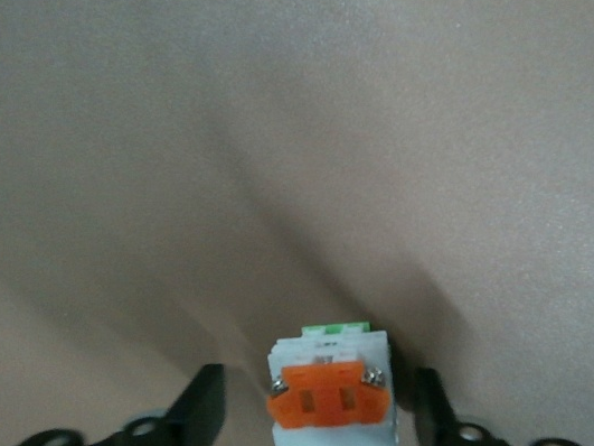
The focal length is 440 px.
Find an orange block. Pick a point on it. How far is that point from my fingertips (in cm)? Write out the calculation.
Where the fingertips would meet: at (319, 403), depth ≈ 16.4 cm
Orange block: at (327, 396), depth ≈ 12.4 cm
Ahead = object depth - fingertip depth = 12.4 - 16.4 = -4.0 cm
Right of the fingertips ≈ 0.5 cm
Down from the fingertips ≈ -1.7 cm
Distance = √(ahead² + right² + down²) = √((-4.0)² + 0.5² + (-1.7)²) = 4.4 cm
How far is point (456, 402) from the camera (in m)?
0.149
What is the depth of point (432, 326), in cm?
14.4
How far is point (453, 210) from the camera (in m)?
0.136
